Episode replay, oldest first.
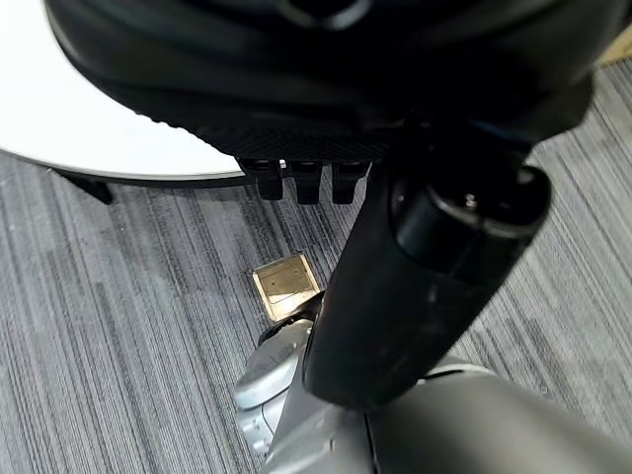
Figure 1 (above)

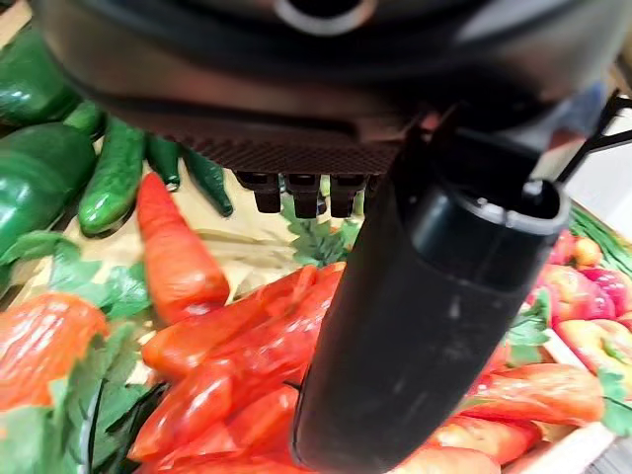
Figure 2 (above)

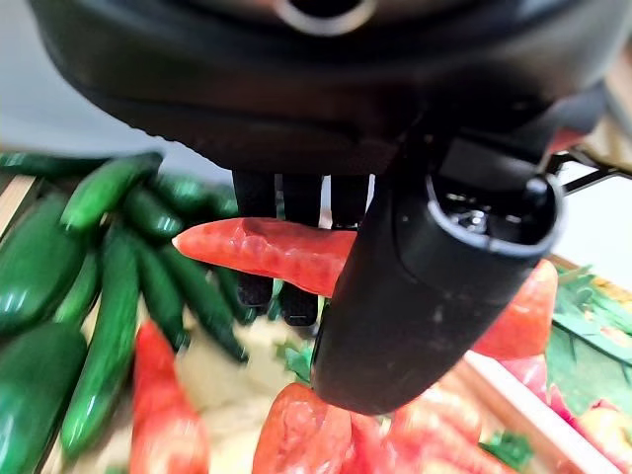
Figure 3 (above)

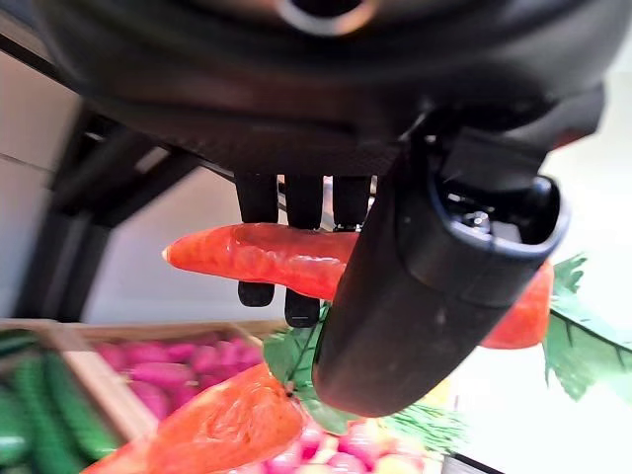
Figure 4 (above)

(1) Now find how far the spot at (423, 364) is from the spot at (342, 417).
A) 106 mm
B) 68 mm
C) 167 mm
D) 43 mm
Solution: A)
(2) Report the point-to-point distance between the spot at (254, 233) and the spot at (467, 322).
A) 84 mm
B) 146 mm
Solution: A)
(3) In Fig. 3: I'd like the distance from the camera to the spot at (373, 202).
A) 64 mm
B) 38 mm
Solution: A)
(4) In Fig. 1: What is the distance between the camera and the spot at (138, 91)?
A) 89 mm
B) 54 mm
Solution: B)
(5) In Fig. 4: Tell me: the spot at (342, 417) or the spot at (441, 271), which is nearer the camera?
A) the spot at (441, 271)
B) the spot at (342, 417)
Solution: A)
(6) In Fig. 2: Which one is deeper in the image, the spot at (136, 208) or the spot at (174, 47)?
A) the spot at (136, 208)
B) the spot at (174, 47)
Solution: A)
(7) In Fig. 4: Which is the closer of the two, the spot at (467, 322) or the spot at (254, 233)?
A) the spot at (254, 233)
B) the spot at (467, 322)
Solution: B)
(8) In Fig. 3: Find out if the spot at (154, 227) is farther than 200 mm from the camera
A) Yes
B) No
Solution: A)
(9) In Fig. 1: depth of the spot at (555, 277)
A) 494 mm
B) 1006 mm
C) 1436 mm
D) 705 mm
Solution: D)
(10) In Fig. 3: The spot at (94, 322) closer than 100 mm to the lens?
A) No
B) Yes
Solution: A)
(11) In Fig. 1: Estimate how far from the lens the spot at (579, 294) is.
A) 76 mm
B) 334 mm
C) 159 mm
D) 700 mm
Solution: D)
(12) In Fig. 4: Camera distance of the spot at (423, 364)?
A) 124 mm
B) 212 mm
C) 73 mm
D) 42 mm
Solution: C)
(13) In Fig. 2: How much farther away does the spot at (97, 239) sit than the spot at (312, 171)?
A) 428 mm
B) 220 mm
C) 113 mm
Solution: C)
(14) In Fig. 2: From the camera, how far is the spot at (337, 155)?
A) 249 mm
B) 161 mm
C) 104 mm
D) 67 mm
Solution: D)
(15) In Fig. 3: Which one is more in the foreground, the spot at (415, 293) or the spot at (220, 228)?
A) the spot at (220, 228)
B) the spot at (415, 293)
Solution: B)
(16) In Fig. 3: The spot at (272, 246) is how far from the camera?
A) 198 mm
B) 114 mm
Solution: B)
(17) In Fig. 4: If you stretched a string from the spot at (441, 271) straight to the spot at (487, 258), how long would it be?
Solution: 8 mm
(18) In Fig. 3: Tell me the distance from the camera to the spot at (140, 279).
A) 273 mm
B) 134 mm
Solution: A)
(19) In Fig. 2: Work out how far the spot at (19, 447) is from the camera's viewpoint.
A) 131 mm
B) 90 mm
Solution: B)
